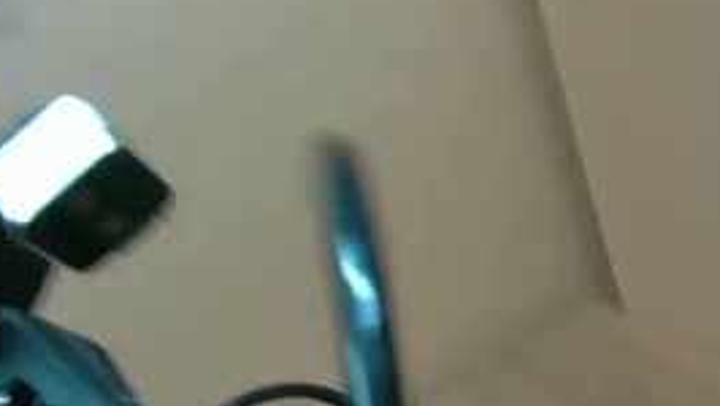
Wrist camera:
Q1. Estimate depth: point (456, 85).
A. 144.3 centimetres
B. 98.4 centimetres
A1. B.

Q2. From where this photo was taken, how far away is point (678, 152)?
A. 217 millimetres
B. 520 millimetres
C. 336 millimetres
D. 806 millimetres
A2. D.

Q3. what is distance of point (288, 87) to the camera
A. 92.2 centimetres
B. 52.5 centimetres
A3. A.

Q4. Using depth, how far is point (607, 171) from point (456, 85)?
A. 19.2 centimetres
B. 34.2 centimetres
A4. A.

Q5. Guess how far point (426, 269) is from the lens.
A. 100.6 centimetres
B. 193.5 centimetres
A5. A.

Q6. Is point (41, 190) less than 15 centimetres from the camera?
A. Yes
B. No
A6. B.

